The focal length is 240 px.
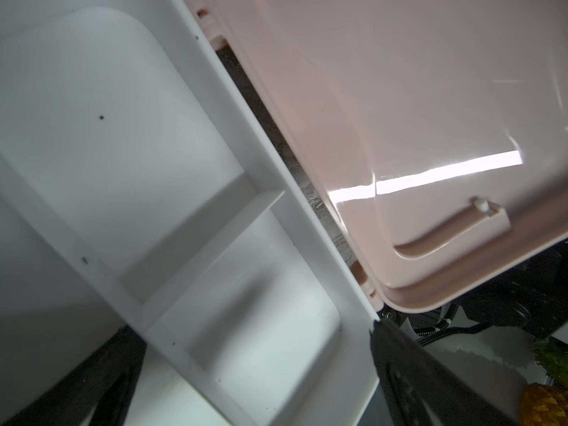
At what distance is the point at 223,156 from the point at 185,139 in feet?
0.057

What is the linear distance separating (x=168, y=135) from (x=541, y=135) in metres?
0.168

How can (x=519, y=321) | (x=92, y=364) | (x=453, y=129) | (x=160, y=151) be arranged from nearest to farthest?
(x=92, y=364), (x=160, y=151), (x=453, y=129), (x=519, y=321)

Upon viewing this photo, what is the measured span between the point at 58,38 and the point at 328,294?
0.155 metres

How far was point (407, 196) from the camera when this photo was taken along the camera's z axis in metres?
0.124

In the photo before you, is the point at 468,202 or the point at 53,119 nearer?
the point at 53,119

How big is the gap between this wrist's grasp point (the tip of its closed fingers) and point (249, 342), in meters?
0.031

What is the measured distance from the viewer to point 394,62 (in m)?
0.105

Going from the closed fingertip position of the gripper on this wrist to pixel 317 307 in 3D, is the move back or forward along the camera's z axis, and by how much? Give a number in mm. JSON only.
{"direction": "forward", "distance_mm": 42}

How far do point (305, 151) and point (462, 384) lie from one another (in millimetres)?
85

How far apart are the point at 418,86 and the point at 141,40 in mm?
116

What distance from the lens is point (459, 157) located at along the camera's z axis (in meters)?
0.122

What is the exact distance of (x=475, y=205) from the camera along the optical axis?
0.129 m

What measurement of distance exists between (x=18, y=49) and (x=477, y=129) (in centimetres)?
18.2

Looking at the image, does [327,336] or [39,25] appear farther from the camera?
[327,336]

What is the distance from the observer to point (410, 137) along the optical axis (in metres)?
0.115

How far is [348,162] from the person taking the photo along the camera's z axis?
112 mm

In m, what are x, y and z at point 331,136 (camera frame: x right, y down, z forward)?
(0.021, -0.032, 0.107)

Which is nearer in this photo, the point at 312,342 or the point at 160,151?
the point at 160,151

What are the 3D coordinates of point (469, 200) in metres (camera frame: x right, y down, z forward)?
(0.092, -0.006, 0.129)

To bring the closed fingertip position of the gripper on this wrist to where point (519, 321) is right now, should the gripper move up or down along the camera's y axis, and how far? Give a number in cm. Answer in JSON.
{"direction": "down", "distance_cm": 5.5}

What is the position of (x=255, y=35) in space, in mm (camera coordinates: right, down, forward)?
(-11, -65, 90)

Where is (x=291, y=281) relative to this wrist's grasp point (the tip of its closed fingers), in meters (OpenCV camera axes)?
(0.013, -0.012, 0.033)

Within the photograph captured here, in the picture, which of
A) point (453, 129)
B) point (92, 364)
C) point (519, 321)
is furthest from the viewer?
point (519, 321)

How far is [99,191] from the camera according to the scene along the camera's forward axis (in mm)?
81

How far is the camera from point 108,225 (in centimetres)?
8.5

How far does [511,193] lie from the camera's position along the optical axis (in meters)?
0.128
